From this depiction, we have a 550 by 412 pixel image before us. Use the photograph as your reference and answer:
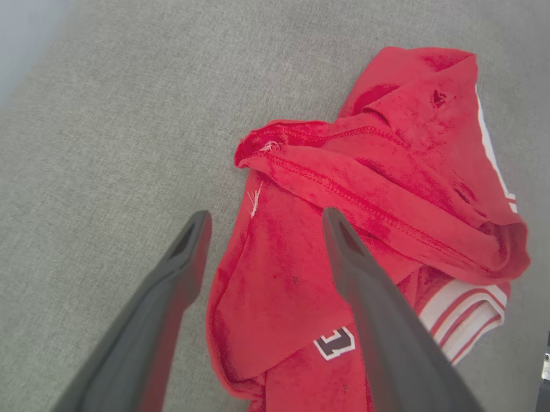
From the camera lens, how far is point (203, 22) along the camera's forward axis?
9.45 inches

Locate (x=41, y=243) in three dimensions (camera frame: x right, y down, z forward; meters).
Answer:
(-0.163, 0.026, 0.195)

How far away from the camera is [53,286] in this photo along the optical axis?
7.42 inches

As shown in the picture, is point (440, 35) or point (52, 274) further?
point (440, 35)

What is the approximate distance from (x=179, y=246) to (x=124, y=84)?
7.89 inches

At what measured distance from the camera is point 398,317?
6.3cm

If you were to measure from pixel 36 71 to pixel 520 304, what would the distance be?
44.8cm

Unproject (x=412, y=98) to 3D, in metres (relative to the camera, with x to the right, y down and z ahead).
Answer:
(0.086, -0.067, 0.170)

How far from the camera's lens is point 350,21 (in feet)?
0.807

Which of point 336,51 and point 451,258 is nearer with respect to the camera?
point 451,258

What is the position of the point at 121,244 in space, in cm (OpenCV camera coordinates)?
(-10.6, 2.7, 19.4)

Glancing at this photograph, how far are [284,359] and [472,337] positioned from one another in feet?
0.458

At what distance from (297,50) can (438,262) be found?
198 mm

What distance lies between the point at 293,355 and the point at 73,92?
0.851ft

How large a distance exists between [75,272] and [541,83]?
0.439 m

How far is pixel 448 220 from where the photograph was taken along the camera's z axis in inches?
6.37

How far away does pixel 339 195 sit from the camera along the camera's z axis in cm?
16.2

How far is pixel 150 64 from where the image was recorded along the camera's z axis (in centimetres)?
22.9

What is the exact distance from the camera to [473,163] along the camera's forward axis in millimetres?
176

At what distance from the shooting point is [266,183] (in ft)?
0.615

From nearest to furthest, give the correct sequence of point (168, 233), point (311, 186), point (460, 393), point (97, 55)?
1. point (460, 393)
2. point (311, 186)
3. point (168, 233)
4. point (97, 55)

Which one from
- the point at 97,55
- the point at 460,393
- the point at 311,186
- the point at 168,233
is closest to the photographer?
the point at 460,393

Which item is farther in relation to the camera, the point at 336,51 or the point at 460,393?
the point at 336,51
